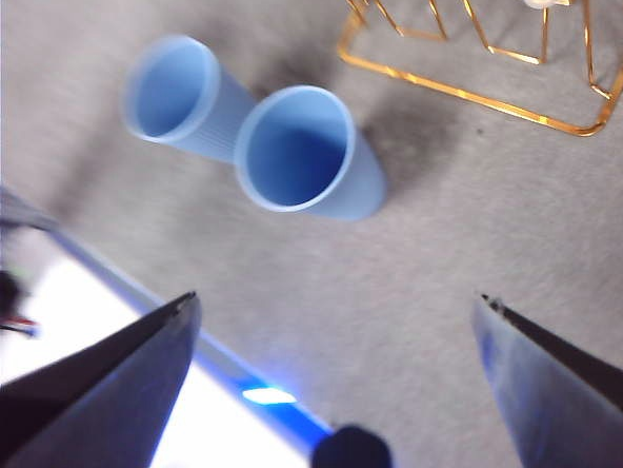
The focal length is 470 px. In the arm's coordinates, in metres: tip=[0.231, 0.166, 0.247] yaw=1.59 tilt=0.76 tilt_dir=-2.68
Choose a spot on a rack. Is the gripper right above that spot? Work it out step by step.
Rack: pixel (495, 36)
Going straight down, the gripper lands at: (464, 341)
Gap right in the image ≈ 0.040 m
Gap up in the image ≈ 0.231 m
Image right, in the arm's axes = (cos(yaw), sin(yaw)) = (cos(1.59), sin(1.59)) = (-0.019, 1.000)
Image up, in the arm's axes = (-sin(yaw), cos(yaw)) = (-1.000, -0.019)
Move = gap right · image right + gap up · image up = 0.040 · (-0.019, 1.000) + 0.231 · (-1.000, -0.019) = (-0.232, 0.036) m
Goal = tip + move = (0.231, 0.166) + (-0.232, 0.036) = (-0.001, 0.202) m
Length of the move = √((-0.232)² + 0.036²) = 0.235 m
Lined up (within 0.02 m)? 0.235 ≥ 0.02, so no
